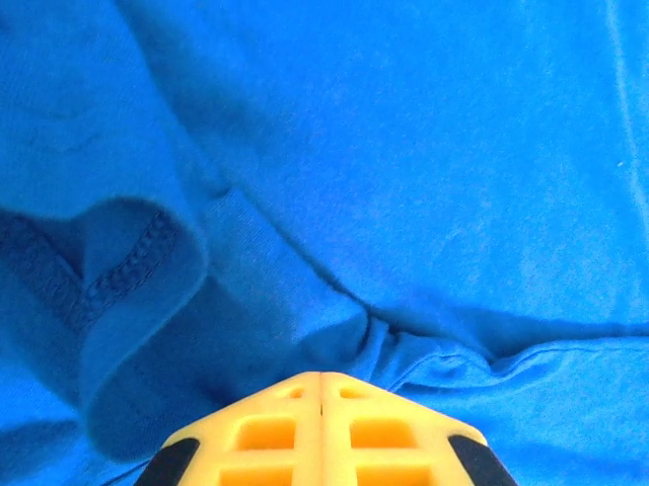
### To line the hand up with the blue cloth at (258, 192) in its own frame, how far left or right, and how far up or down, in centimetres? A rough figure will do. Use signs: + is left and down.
(+2, -4)

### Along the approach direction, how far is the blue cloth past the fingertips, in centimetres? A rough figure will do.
4

